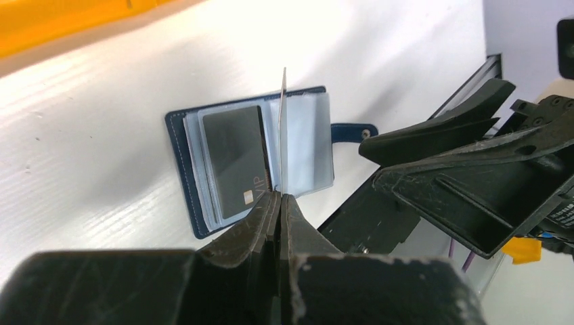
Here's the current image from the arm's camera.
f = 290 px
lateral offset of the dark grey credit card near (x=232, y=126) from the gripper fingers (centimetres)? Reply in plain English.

Around 4.3 cm left.

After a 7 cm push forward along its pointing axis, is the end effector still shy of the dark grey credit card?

yep

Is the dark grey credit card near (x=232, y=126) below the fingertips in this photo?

Nope.

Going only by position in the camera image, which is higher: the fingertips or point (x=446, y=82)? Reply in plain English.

In the camera image, point (x=446, y=82) appears higher than the fingertips.

